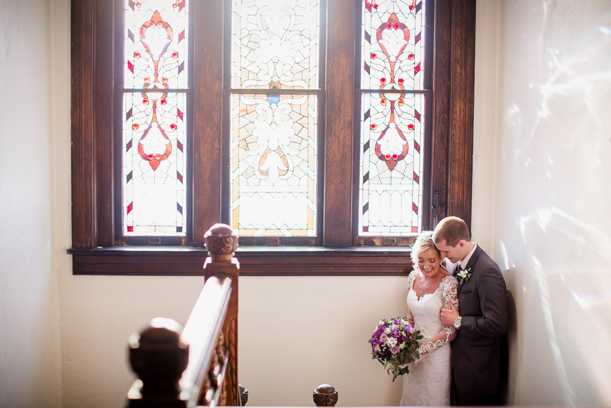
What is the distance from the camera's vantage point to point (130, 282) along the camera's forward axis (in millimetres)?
3047

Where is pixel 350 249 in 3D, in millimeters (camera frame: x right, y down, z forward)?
(329, 329, 3100)

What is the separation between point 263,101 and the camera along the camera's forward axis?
3150 mm

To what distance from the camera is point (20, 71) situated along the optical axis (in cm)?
260

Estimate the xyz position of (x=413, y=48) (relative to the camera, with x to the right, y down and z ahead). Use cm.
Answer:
(81, -115, 317)

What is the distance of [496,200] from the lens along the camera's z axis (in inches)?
118

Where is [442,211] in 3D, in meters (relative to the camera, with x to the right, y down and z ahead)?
(1.01, 0.06, 3.13)

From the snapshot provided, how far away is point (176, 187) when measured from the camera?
10.4 feet

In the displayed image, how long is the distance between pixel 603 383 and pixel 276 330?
1946mm

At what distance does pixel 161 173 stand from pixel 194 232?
501 mm

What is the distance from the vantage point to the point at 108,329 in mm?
3061

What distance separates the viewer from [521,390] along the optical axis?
2551 mm

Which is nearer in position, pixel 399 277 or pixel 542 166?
pixel 542 166

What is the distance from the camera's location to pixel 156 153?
3.15 meters

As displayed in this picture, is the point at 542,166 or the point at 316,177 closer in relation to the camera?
the point at 542,166

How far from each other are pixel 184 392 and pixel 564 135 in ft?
7.20

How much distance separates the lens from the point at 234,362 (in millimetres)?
1760

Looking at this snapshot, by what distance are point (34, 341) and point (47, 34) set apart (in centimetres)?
206

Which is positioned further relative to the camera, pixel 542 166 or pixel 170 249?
pixel 170 249

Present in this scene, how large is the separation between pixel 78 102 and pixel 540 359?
3355 millimetres

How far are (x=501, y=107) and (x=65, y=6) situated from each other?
10.2 ft
